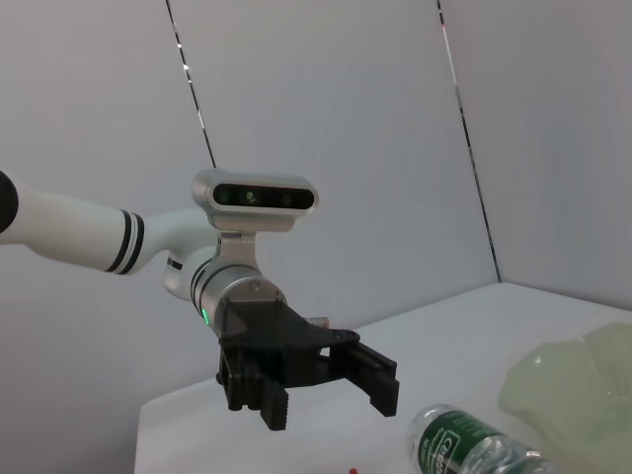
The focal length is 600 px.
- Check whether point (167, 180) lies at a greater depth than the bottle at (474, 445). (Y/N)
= Y
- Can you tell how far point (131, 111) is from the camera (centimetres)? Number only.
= 85.0
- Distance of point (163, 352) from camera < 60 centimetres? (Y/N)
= N
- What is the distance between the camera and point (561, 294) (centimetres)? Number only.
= 85.8
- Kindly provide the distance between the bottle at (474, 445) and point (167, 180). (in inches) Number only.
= 24.1
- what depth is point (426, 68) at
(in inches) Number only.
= 36.3
